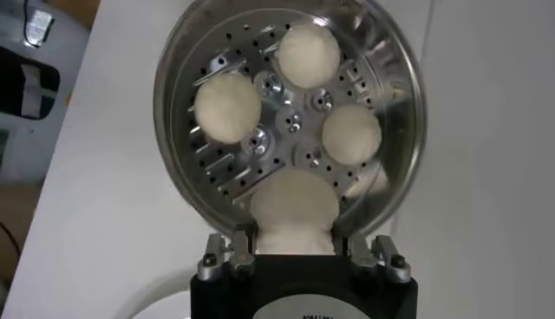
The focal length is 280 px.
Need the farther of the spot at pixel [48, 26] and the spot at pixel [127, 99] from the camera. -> spot at pixel [48, 26]
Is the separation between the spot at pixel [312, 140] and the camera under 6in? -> nope
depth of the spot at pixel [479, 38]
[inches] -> 25.0
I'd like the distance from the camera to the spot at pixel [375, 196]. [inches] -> 13.5
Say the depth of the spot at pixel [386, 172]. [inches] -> 14.0
